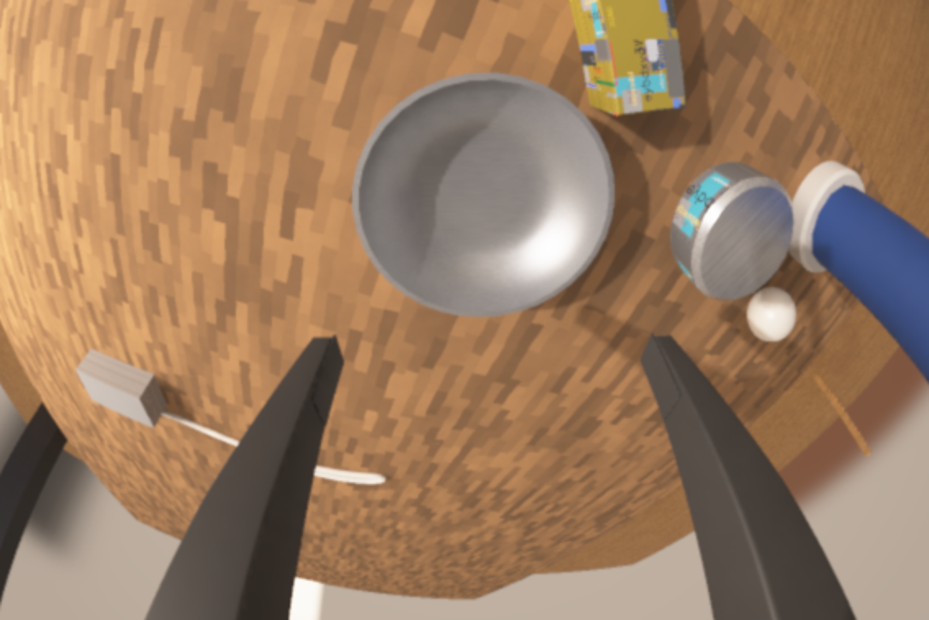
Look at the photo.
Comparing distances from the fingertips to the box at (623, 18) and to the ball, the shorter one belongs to the box.
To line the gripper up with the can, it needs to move 0.137 m right.
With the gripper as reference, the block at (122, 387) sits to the left.
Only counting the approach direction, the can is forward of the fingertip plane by 0.074 m.
